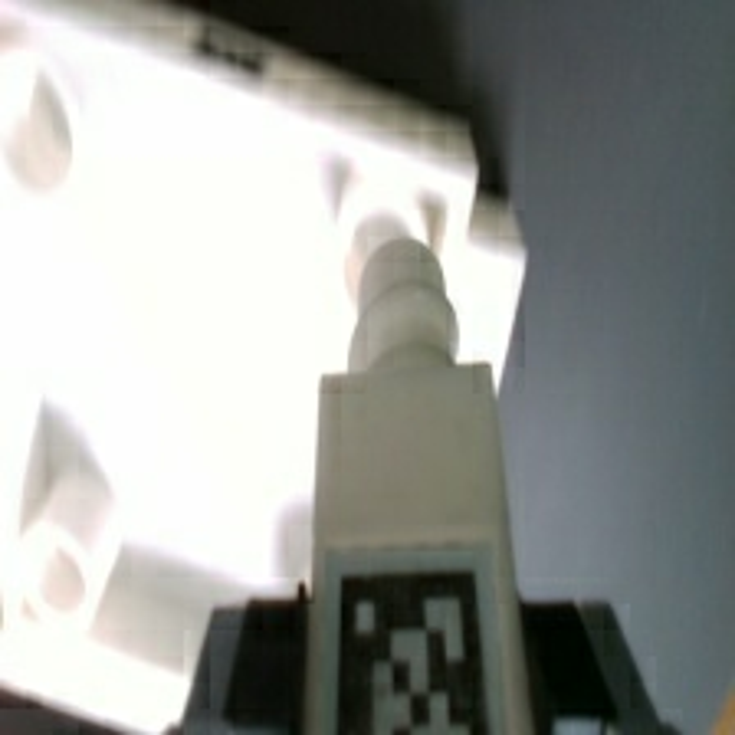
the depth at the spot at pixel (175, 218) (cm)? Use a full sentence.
The distance from the camera to the spot at pixel (175, 218) is 19.8 cm.
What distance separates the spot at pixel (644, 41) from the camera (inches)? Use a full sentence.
Looking through the camera, the spot at pixel (644, 41) is about 6.9 in away.
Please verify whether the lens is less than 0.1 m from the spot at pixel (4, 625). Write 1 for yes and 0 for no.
0
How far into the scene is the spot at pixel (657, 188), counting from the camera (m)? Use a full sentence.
From the lens, the spot at pixel (657, 188) is about 0.188 m away.
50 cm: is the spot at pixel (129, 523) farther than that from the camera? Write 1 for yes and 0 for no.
0
